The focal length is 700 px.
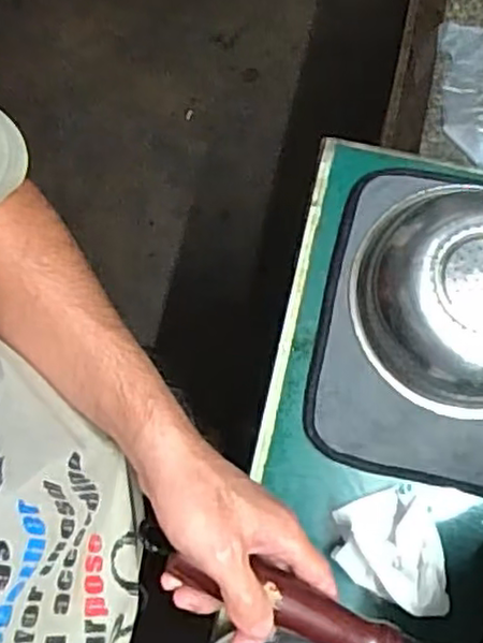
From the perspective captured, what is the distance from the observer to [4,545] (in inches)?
12.97

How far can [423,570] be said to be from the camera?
59.1 centimetres

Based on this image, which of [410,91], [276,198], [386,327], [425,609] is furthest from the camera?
[276,198]

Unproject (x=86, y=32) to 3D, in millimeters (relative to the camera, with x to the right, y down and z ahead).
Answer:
(-385, -717, 1715)

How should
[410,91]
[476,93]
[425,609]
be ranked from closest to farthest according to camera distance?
[425,609]
[476,93]
[410,91]

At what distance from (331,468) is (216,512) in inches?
10.03

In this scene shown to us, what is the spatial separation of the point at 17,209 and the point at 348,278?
0.332 m

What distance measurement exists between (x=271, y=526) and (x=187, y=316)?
114.7cm

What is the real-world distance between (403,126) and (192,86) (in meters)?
0.837

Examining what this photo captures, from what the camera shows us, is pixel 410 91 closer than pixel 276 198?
Yes

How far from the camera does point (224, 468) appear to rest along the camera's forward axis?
0.432 m

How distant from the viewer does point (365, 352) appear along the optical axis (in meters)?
0.655

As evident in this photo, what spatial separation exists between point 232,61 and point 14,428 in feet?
4.838

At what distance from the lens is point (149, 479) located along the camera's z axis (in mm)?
423

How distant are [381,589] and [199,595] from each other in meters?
0.217

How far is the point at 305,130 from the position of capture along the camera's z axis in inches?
64.20

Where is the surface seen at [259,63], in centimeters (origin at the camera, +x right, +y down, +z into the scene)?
(4.3, -62.8, 167.0)

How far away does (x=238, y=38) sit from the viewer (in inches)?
66.46

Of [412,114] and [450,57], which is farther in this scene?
[412,114]

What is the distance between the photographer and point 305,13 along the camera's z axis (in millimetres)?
1652

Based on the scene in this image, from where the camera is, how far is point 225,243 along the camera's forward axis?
153.8 centimetres

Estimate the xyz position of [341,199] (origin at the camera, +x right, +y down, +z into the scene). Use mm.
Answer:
(100, -122, 690)
